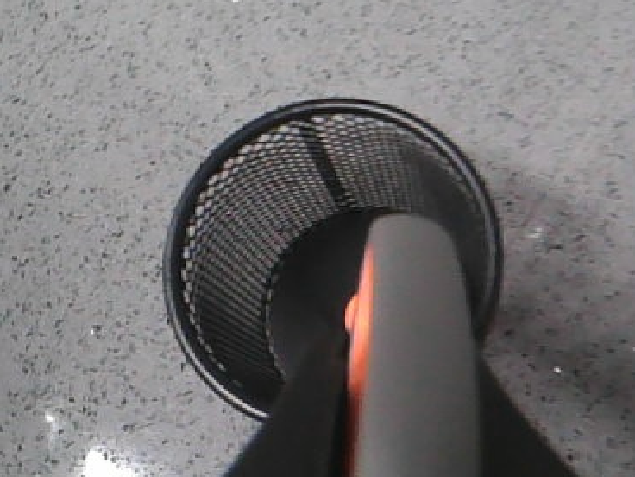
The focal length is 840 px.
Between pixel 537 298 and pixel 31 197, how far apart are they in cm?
19.9

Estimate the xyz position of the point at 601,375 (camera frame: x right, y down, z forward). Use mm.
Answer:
(98, 48, 292)

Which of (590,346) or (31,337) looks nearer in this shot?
(590,346)

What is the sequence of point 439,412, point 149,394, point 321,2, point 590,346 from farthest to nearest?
point 321,2 → point 149,394 → point 590,346 → point 439,412

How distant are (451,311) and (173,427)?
0.235 metres

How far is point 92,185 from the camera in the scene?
0.342 m

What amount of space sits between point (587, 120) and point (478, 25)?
59 millimetres

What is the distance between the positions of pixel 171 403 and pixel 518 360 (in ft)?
0.407

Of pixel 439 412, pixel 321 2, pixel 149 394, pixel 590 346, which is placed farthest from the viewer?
pixel 321 2

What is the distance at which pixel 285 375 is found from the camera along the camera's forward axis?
0.987 ft

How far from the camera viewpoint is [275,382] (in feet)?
0.879

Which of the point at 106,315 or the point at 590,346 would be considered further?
the point at 106,315

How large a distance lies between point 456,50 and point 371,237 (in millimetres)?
243

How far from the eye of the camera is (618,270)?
300 mm

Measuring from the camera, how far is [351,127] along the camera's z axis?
0.239 meters

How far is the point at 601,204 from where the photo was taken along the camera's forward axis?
0.308 m

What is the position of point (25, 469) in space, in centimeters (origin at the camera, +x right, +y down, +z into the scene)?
(-10.1, 7.9, 31.5)

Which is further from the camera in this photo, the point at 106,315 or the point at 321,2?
the point at 321,2

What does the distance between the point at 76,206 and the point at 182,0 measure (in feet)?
0.318

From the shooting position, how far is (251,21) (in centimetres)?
35.2

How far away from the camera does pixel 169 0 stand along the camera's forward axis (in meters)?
0.360

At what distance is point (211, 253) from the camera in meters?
0.244

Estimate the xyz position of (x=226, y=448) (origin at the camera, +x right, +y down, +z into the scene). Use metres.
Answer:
(-0.031, 0.072, 0.306)
